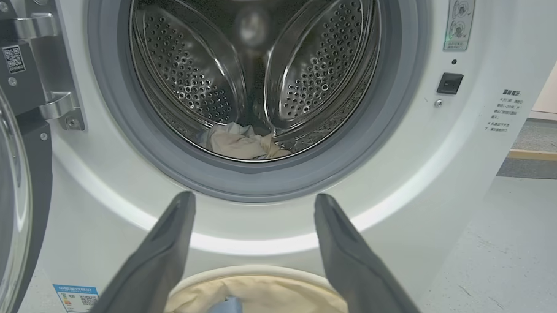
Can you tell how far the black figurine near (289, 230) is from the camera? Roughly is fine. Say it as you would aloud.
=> no black figurine in view
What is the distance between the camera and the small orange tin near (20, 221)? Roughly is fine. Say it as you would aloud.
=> no small orange tin in this image
